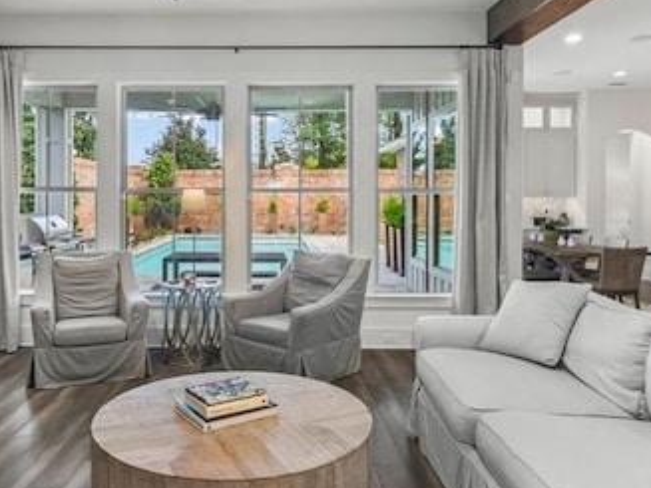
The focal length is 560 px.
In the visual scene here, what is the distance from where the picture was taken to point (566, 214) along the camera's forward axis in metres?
8.96

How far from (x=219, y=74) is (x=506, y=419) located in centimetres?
374

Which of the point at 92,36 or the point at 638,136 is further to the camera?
the point at 638,136

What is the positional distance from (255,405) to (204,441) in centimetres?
30

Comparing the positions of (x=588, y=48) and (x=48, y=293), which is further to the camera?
(x=588, y=48)

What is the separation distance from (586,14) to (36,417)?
540 centimetres

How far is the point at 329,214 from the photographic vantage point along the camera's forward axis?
17.5 feet

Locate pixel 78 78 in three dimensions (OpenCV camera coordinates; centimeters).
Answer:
(-223, -149, 475)

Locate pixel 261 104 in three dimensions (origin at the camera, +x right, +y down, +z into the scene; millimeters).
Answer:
(-612, -1311, 5136)

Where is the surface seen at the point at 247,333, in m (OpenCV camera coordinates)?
(-0.58, 0.63, 4.10)

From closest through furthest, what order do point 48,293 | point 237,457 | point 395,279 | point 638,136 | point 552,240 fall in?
1. point 237,457
2. point 48,293
3. point 395,279
4. point 552,240
5. point 638,136

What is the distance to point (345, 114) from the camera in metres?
5.21

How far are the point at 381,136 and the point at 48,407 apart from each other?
3512 mm

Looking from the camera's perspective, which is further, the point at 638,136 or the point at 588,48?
the point at 638,136

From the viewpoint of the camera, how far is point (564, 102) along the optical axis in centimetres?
893

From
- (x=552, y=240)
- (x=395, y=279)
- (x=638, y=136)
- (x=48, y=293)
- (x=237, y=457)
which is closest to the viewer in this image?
(x=237, y=457)

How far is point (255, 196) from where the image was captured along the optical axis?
204 inches

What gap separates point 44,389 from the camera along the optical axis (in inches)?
150

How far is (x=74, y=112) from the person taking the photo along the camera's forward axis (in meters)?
4.94

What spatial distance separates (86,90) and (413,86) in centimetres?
302

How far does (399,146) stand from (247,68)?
1588 mm

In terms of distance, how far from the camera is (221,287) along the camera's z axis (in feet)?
16.7

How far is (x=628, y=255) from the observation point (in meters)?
6.21
